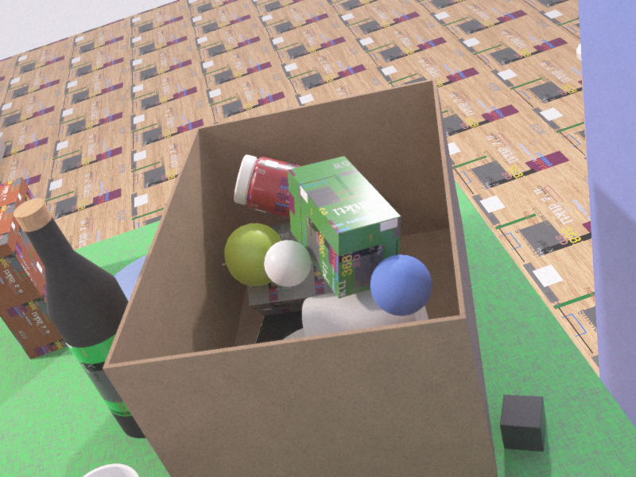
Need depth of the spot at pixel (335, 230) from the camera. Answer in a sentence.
The spot at pixel (335, 230) has a depth from the camera of 68.4 cm.
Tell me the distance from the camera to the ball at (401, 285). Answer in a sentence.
The ball at (401, 285) sits 67.0 cm from the camera.
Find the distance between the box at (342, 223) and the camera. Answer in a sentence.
From the lens, the box at (342, 223) is about 69.1 cm away.
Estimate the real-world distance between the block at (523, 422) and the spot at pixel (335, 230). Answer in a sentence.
As the crow flies, the block at (523, 422) to the spot at pixel (335, 230) is 24.9 cm.
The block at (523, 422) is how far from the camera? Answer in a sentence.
The distance from the camera to the block at (523, 422) is 69.5 cm.
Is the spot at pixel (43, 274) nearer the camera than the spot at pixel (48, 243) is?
no
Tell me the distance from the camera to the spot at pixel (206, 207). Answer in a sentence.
The z-distance from the camera to the spot at pixel (206, 207) is 91.6 cm.
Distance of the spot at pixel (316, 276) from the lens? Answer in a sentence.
Along the camera's viewing axis, the spot at pixel (316, 276) is 87.6 cm out.
